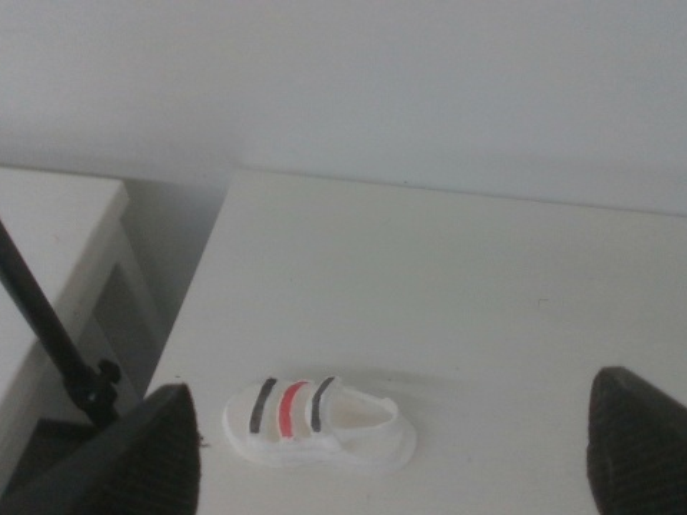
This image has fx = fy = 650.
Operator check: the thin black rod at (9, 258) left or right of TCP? left
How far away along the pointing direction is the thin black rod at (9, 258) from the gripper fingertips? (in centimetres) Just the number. 27.3
